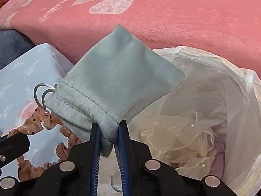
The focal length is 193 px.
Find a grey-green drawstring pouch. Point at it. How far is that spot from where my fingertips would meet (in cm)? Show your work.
Where the fingertips would meet: at (111, 136), depth: about 12.9 cm
Grey-green drawstring pouch: at (117, 78), depth: about 13.6 cm
Ahead = object depth - fingertip depth = 13.6 - 12.9 = 0.7 cm
Right of the fingertips: about 0.4 cm
Down from the fingertips: about -3.9 cm
Straight-line distance = sqrt(ahead^2 + right^2 + down^2) = sqrt(0.7^2 + 0.4^2 + (-3.9)^2) = 4.0 cm
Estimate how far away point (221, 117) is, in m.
0.29
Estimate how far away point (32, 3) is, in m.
0.75
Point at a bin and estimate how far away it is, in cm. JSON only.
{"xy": [247, 91], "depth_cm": 19.7}
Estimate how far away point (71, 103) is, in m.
0.13
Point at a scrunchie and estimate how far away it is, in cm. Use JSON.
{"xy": [34, 126], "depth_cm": 15.7}
